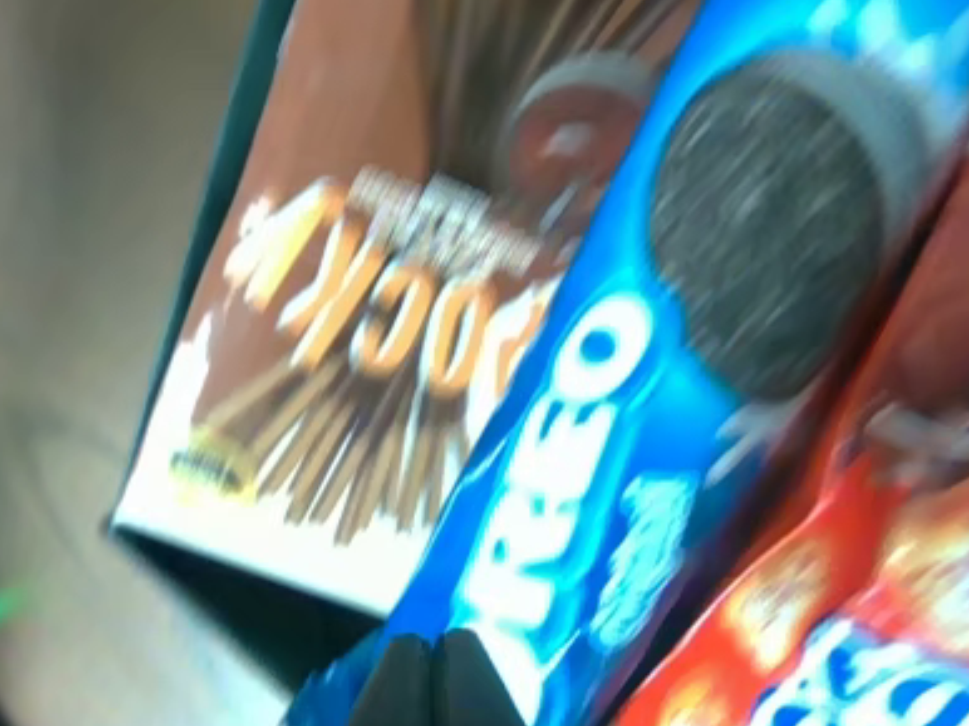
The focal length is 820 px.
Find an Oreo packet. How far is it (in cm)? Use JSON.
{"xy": [849, 41], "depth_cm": 10.3}
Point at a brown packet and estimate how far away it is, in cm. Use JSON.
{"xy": [470, 61], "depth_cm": 14.4}
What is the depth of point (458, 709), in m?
0.07
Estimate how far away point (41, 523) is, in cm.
35.8
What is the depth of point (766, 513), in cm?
12.7
